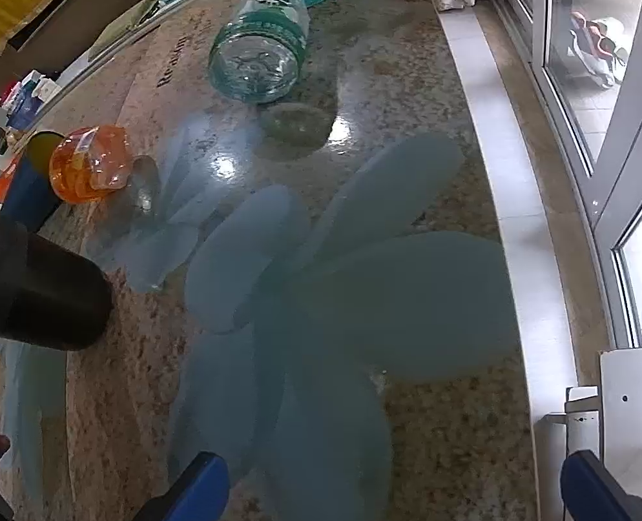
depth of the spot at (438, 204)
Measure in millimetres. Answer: I'd estimate 197 millimetres.
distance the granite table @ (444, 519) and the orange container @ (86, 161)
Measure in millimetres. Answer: Approximately 344 millimetres.
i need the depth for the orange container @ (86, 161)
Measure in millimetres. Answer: 277 millimetres.
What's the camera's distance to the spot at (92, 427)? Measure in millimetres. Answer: Roughly 242 millimetres.
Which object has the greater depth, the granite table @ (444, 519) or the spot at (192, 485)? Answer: Probably the granite table @ (444, 519).
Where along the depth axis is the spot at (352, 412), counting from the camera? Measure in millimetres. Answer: That's 173 millimetres.
